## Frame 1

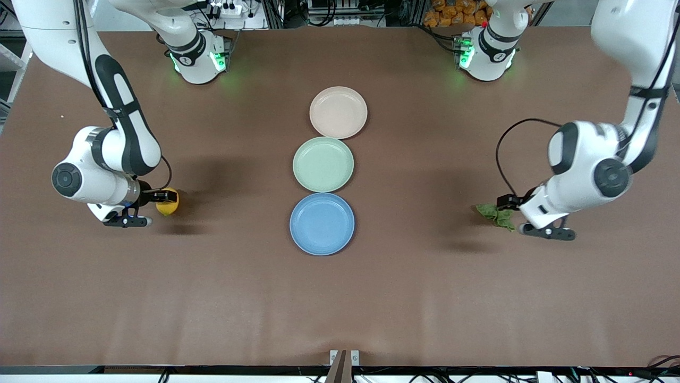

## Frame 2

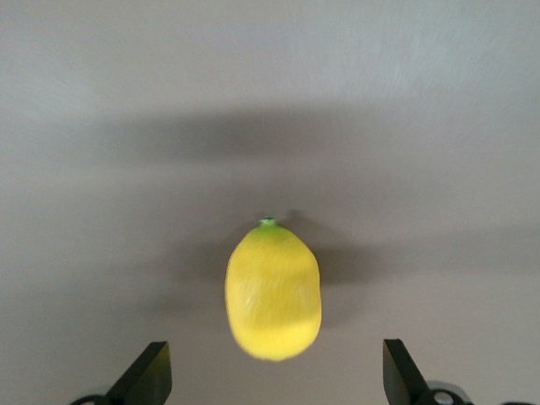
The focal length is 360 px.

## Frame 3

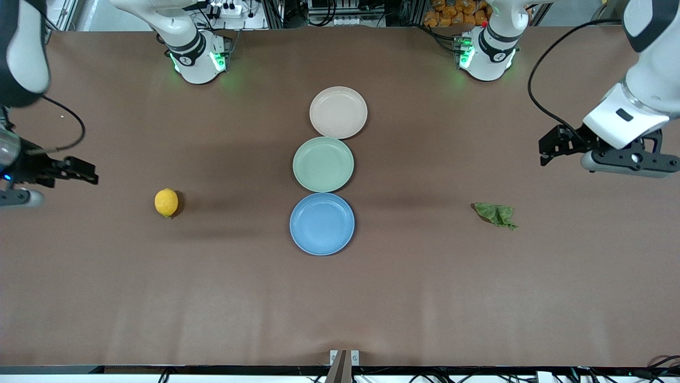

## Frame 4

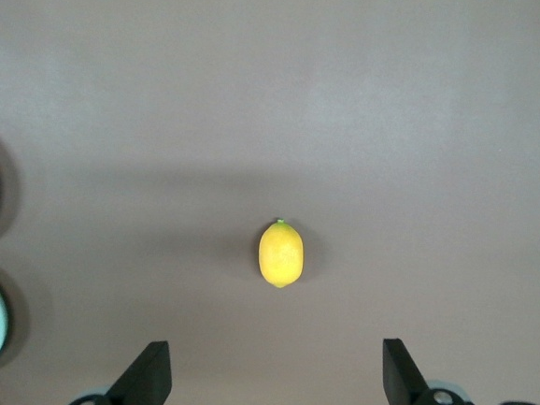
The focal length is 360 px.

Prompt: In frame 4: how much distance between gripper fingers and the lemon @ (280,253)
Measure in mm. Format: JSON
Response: {"estimate_mm": 305}

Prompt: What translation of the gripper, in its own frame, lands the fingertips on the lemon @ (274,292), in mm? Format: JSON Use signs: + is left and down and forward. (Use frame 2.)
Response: {"left_mm": 5, "down_mm": -8, "forward_mm": 50}

